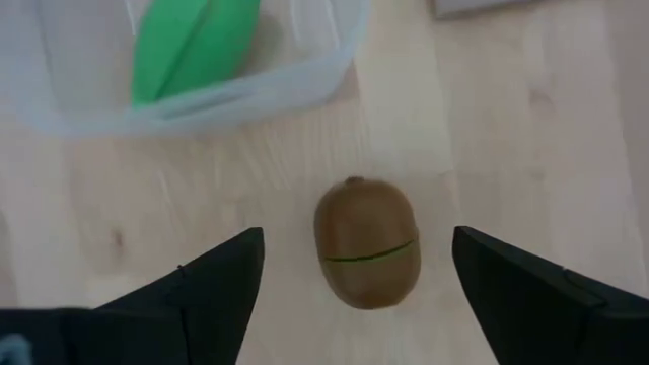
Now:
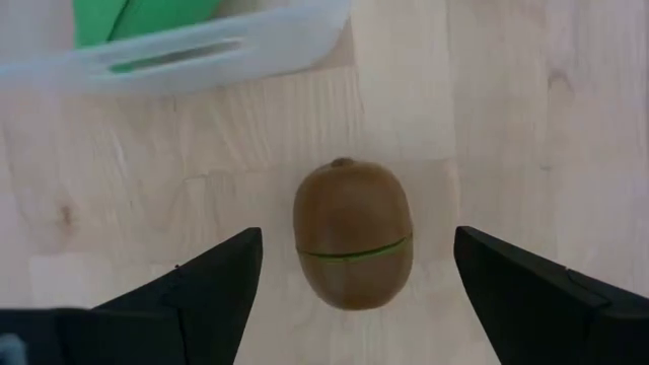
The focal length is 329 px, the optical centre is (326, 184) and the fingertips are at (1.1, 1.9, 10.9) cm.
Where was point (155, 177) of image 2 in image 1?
[194, 203]
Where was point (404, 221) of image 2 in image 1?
[410, 227]
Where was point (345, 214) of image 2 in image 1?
[358, 222]
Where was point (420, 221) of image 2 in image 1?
[425, 227]
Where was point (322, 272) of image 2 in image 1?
[341, 275]
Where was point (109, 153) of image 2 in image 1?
[155, 184]
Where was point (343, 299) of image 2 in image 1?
[359, 299]
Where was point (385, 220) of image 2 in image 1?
[394, 226]
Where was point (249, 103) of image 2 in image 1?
[272, 136]
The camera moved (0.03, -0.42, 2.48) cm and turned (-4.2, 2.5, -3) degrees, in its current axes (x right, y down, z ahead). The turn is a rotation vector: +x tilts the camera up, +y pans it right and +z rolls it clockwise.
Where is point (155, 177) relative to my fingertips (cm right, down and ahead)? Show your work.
Same point in image 1: (194, 203)
Lens distortion: small
With the camera's turn undone = (194, 203) rotated by (4.2, -2.5, 3) degrees = (177, 172)
Parallax in x = 177 - 155 = 22 px
Pixels from centre = 177 - 326 = -149 px
Depth = (focal length * move right - pixels from centre * move ahead) / parallax = (329 * 0.03 - (-149) * 2.48) / 22 = (9.87 - (-369.52)) / 22 = 379.39 / 22 = 17.2 cm
Right of the camera = (x - centre x) * depth / focal length = (155 - 326) * 17.2 / 329 = -8.9 cm
Down from the camera = (y - centre y) * depth / focal length = (177 - 184) * 17.2 / 329 = -0.4 cm
From the fingertips = (right, down, depth) - fingertips = (-8.9, -0.4, 17.2) - (1.1, 1.9, 10.9) = (-10.0, -2.3, 6.3) cm
If I closed now, would that point be between the fingertips? no
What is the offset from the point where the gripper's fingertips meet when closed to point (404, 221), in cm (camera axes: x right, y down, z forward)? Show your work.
Same point in image 1: (410, 227)
Lens distortion: small
With the camera's turn undone = (410, 227) rotated by (4.2, -2.5, 3) degrees = (393, 206)
Parallax in y = 206 - 221 = -15 px
Pixels from centre = 206 - 184 = 22 px
Depth = (focal length * move down - pixels from centre * move ahead) / parallax = (329 * (-0.42) - 22 * 2.48) / (-15) = (-138.18 - 54.56) / (-15) = -192.74 / (-15) = 12.8 cm
Right of the camera = (x - centre x) * depth / focal length = (404 - 326) * 12.8 / 329 = 3.0 cm
Down from the camera = (y - centre y) * depth / focal length = (221 - 184) * 12.8 / 329 = 1.4 cm
From the fingertips = (right, down, depth) - fingertips = (3.0, 1.4, 12.8) - (1.1, 1.9, 10.9) = (1.9, -0.5, 1.9) cm
If I closed now, would that point be between the fingertips? no
